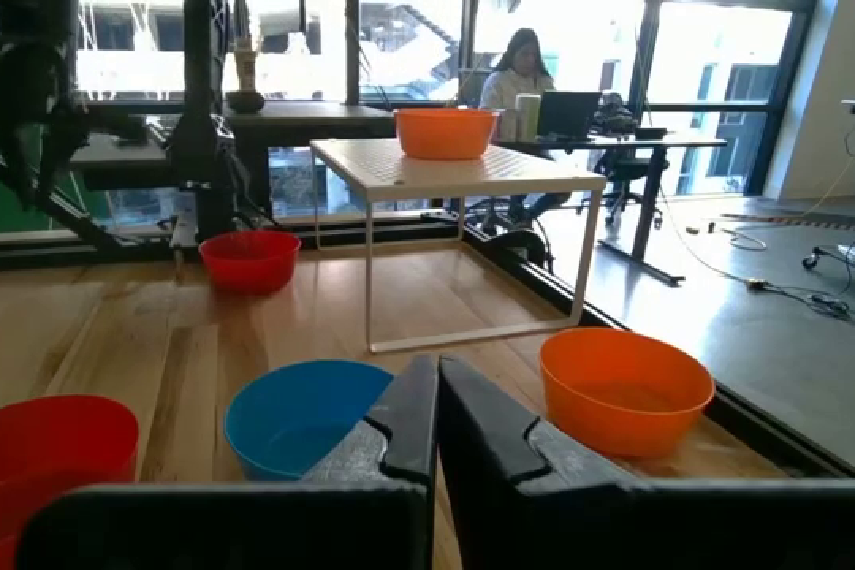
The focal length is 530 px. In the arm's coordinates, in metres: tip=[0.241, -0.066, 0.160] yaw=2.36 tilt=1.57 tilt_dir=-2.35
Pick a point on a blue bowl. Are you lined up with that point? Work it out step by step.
Blue bowl: at (303, 415)
Where the gripper would land, going straight down: below the image
Offset right in the image: about -0.074 m
Offset up in the image: about 0.224 m
Image right, in the arm's axes = (cos(yaw), sin(yaw)) = (cos(2.36), sin(2.36)) = (-0.710, 0.704)
Image up, in the arm's axes = (-sin(yaw), cos(yaw)) = (-0.704, -0.710)
Move = offset right * image right + offset up * image up = -0.074 * (-0.710, 0.704) + 0.224 * (-0.704, -0.710) = (-0.105, -0.211) m
New position = tip + move = (0.241, -0.066) + (-0.105, -0.211) = (0.136, -0.277) m
Length of the move = sqrt((-0.105)^2 + (-0.211)^2) = 0.236 m
Lined up (within 0.02 m)? 0.236 >= 0.02, so no
